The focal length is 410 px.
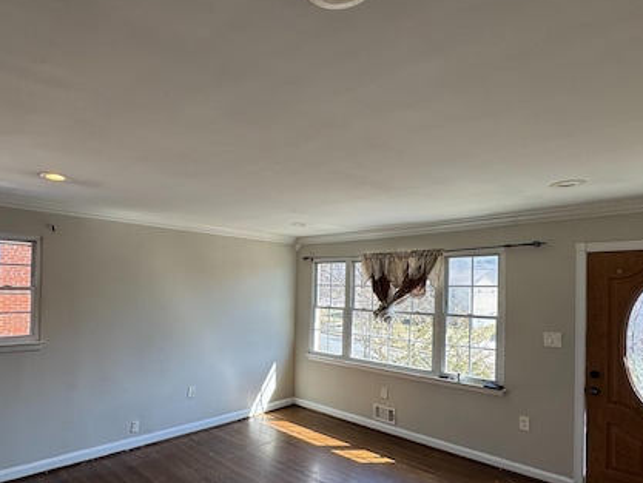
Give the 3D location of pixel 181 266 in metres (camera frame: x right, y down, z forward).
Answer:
(-1.63, 0.29, 4.49)

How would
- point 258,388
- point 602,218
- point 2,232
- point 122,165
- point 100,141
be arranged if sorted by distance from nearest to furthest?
point 100,141 → point 122,165 → point 2,232 → point 602,218 → point 258,388

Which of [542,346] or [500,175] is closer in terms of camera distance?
[500,175]

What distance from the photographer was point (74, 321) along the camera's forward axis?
140 inches

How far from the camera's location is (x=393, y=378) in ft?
15.7

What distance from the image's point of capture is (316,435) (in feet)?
14.9

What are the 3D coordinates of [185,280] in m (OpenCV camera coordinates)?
(-1.59, 0.46, 4.52)

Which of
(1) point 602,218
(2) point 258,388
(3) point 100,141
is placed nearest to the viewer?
(3) point 100,141

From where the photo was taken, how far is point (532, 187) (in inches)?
124

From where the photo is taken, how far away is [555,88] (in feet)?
5.44

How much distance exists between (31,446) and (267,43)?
152 inches

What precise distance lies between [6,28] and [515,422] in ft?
14.8

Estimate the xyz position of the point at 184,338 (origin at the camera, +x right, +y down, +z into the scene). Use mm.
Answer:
(-1603, 1126, 4443)

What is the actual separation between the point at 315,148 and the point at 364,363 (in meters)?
3.54

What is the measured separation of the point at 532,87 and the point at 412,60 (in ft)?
1.66

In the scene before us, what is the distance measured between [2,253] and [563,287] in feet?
16.0

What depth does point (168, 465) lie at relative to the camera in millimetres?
3509

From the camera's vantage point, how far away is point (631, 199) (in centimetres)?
356

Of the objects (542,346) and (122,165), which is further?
(542,346)

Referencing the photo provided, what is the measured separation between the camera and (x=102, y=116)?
1.77 m

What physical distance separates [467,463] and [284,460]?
1810mm

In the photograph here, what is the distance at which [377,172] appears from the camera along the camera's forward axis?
2680 millimetres

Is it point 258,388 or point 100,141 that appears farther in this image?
point 258,388
